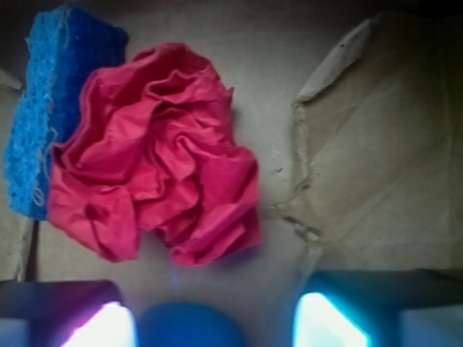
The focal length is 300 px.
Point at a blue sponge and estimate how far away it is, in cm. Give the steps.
Location: (69, 42)
Opposite edges: (8, 195), (90, 17)
Apparent span = √((90 − 8)² + (195 − 17)²) = 196 px
Physical span ≈ 6.4 cm
Distance from the camera = focal length × physical span ÷ apparent span = 300 × 6.4 ÷ 196 = 9.8 cm
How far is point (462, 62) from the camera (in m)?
0.087
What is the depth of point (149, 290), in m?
0.114
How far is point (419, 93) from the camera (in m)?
0.094
